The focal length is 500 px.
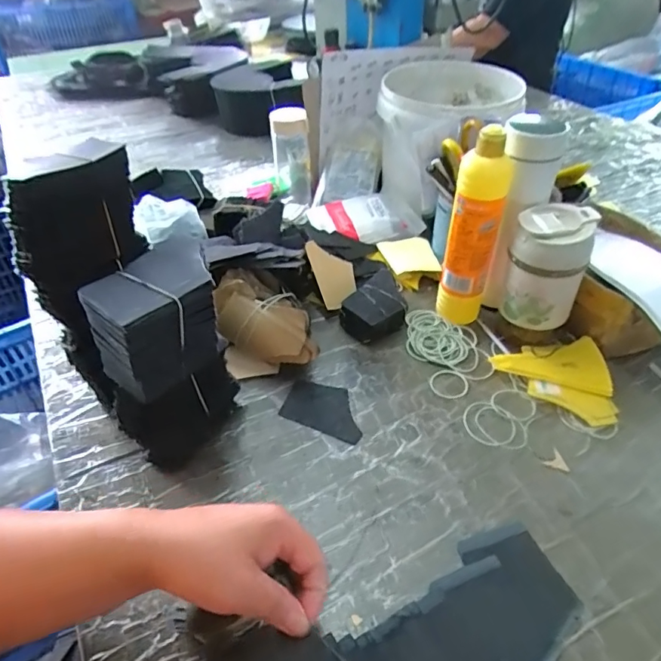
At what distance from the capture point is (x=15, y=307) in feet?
4.49

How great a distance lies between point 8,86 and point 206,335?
129.8cm

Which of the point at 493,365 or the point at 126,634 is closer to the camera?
the point at 126,634

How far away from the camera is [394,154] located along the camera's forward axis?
73.4cm

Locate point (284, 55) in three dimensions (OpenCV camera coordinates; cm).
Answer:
(-14.3, -84.5, 153.0)

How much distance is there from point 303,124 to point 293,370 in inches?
16.99

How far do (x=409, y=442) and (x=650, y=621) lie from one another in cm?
22.9

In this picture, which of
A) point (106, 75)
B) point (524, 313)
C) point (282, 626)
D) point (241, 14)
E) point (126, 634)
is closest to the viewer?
point (282, 626)

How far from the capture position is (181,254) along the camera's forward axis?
41.3 centimetres

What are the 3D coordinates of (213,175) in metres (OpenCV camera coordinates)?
(-0.225, -0.300, 0.962)

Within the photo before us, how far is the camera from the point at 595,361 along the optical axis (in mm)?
550

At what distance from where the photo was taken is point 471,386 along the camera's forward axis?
55.1 centimetres

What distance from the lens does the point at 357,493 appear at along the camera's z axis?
45.7 centimetres

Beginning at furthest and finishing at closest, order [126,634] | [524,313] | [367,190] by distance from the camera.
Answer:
1. [367,190]
2. [524,313]
3. [126,634]

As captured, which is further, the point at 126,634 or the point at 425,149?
the point at 425,149

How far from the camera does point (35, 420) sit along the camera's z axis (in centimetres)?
76.9

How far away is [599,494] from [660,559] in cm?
6.4

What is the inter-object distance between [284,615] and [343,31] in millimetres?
921

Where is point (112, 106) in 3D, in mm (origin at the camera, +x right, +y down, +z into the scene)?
(-516, -530, 1176)

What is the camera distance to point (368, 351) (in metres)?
0.59

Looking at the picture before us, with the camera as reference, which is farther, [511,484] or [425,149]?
[425,149]

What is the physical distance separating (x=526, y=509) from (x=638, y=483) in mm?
114

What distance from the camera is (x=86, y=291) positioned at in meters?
0.37
